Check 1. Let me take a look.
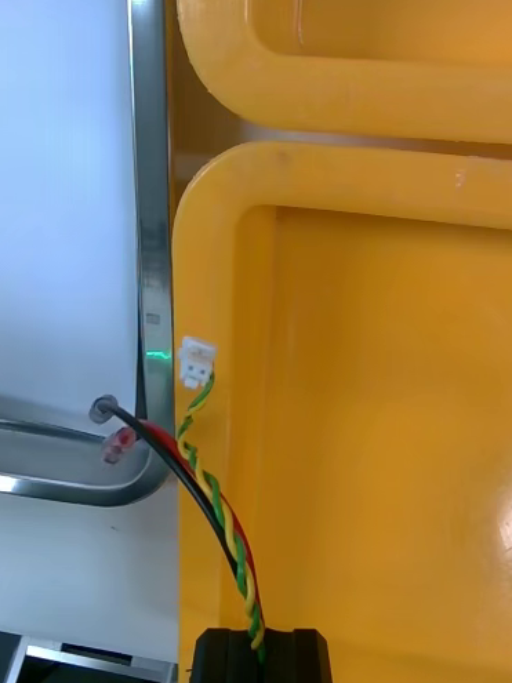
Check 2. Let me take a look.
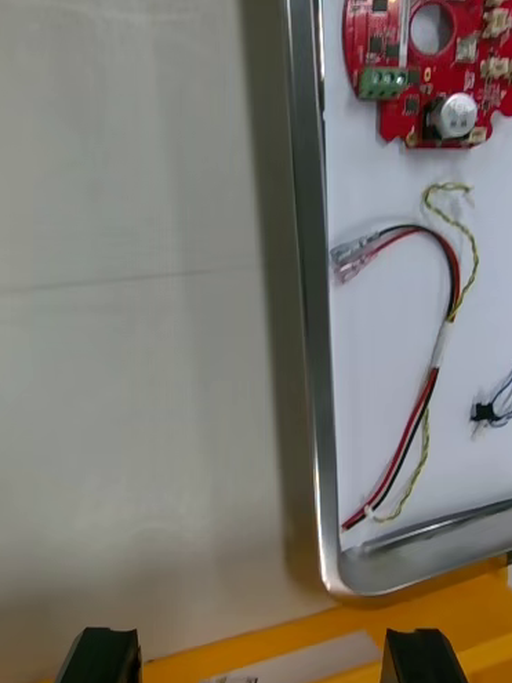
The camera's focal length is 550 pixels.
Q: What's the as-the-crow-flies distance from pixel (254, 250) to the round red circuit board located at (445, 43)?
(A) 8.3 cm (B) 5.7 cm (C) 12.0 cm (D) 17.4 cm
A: (C)
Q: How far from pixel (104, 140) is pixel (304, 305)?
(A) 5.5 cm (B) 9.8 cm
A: (B)
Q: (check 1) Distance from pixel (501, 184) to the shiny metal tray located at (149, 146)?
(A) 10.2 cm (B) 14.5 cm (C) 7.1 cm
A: (A)
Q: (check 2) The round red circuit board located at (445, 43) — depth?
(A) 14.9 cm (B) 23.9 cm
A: (B)
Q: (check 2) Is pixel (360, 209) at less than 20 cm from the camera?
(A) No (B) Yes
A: (A)
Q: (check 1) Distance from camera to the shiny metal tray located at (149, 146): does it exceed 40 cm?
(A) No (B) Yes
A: (A)
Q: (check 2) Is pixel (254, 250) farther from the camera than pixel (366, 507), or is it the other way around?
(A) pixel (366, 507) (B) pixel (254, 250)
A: (A)
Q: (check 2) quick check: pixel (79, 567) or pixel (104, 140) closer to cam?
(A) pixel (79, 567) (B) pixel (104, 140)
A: (B)
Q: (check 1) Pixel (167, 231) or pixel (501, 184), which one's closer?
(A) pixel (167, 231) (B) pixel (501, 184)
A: (B)
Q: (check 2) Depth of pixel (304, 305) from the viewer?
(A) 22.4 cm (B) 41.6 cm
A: (A)
